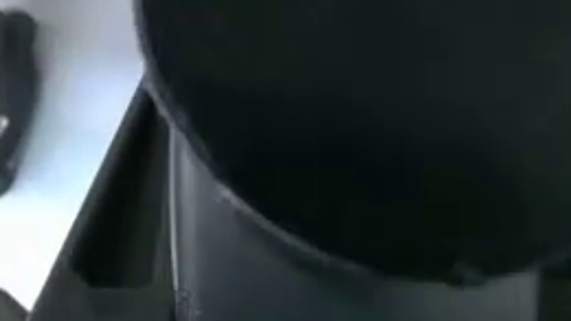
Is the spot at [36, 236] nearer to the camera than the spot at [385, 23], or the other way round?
The spot at [385, 23]
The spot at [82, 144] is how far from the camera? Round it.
7ft
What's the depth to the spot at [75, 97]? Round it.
7ft
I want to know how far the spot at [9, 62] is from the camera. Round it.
7ft
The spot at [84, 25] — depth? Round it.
7ft
